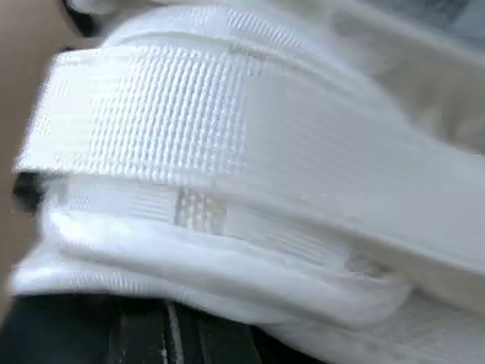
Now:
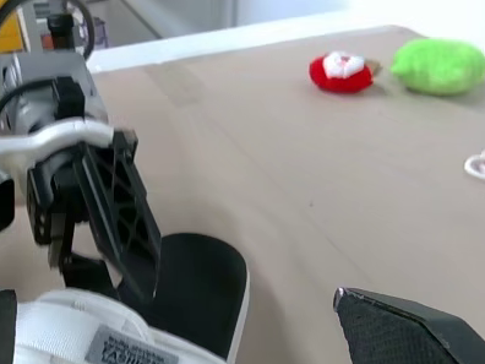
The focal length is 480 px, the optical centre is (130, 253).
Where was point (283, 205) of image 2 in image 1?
out of view
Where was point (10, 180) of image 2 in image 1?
out of view
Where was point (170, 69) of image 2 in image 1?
out of view
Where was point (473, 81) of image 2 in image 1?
out of view
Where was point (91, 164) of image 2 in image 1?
out of view
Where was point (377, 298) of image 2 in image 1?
on the gripper
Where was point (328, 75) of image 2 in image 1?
out of view
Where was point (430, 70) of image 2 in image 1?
out of view
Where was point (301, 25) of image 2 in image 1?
out of view
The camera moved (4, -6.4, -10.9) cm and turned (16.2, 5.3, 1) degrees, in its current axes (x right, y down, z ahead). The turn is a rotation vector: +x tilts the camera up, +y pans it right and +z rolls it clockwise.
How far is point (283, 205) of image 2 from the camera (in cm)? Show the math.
In image 1: out of view, so can't triangulate
Estimated depth ≈ 40.9 cm
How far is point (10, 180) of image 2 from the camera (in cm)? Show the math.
In image 1: out of view, so can't triangulate
Estimated depth ≈ 26.1 cm
